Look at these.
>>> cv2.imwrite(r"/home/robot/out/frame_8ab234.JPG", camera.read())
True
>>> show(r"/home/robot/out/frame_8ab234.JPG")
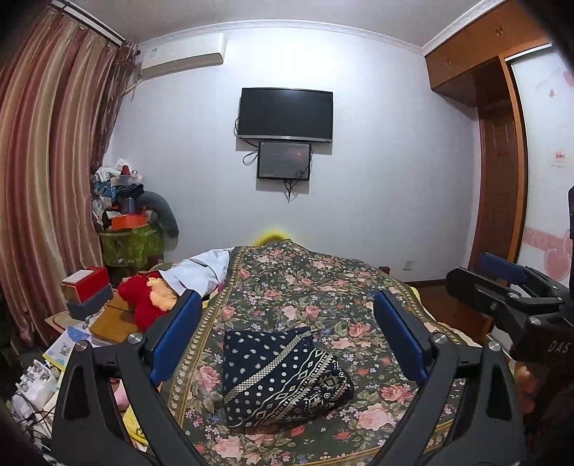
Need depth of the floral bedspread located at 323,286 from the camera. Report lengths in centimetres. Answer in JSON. {"answer_cm": 78.1}
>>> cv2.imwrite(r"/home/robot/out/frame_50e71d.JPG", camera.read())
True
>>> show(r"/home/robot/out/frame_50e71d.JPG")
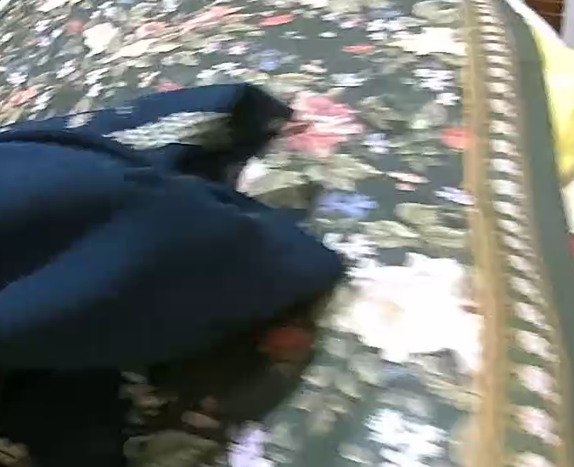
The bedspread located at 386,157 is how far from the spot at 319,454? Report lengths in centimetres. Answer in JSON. {"answer_cm": 19.5}
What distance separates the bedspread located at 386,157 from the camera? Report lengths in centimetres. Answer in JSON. {"answer_cm": 31.5}
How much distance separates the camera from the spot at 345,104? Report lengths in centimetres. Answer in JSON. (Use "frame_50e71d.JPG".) {"answer_cm": 34.3}
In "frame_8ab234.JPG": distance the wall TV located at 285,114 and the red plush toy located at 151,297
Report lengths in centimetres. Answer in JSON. {"answer_cm": 154.3}
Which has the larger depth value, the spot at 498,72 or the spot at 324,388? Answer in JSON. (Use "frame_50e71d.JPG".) {"answer": "spot at 498,72"}
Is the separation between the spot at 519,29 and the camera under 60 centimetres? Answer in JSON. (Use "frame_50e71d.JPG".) {"answer": true}
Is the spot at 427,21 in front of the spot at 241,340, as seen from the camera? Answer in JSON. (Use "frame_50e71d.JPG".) {"answer": false}
